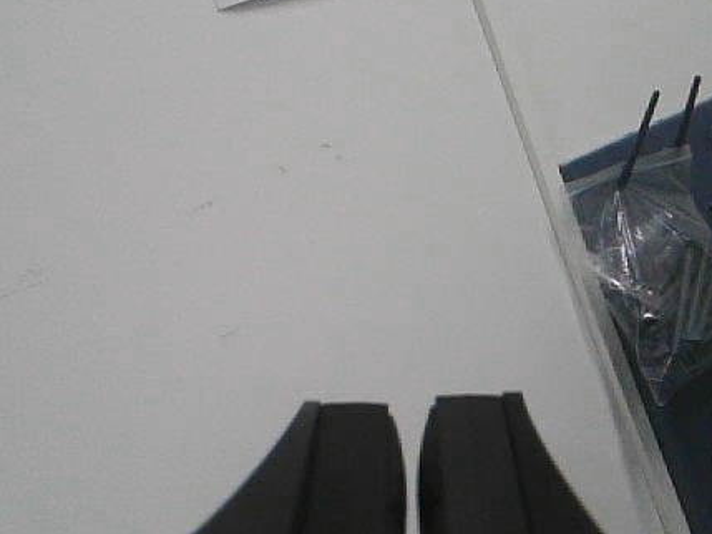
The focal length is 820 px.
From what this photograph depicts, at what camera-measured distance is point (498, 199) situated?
926mm

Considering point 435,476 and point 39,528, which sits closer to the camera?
point 435,476

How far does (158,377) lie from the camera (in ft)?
2.46

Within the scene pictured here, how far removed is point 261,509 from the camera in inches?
3.49

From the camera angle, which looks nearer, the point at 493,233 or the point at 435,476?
the point at 435,476

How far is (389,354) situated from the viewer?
84.8cm

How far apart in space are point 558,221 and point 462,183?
132 mm

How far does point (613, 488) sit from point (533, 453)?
0.94 m

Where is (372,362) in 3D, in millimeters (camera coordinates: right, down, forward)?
(17, 97, 839)

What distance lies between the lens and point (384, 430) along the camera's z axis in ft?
0.35

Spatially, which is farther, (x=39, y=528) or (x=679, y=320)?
(x=679, y=320)

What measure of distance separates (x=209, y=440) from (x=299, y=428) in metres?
0.68

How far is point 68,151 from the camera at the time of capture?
0.74 m

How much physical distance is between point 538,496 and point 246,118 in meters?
0.75

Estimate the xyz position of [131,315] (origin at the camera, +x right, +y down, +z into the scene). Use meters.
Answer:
(-0.199, 0.043, 0.749)

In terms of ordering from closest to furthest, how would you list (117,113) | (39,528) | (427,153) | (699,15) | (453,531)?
(453,531) → (39,528) → (117,113) → (427,153) → (699,15)

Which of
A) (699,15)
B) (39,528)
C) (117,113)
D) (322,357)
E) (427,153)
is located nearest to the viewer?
(39,528)

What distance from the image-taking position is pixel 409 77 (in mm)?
889

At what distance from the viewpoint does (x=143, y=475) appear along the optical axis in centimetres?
73.6

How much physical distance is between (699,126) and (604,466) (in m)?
0.44

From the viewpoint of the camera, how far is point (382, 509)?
0.302ft

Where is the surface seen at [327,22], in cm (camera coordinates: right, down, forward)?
(-2.9, -25.5, 85.1)

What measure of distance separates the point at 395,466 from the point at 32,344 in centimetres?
67.1
